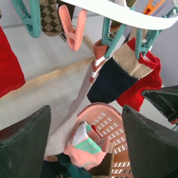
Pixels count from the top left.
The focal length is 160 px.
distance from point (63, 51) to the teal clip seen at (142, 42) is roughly 51 cm
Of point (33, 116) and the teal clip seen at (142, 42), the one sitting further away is the teal clip seen at (142, 42).
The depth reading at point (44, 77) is 60 cm.
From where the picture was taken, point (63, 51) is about 71 cm away.
